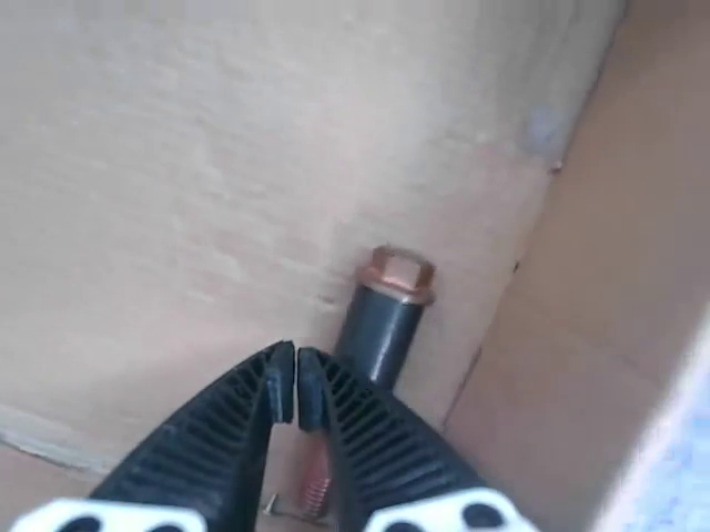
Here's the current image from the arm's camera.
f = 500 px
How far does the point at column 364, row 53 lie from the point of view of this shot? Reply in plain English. Close to 13.5 cm.
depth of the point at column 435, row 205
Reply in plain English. The camera is 14.2 cm from the point at column 435, row 205.
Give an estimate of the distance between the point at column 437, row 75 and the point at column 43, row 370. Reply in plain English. Looks like 13.8 cm.
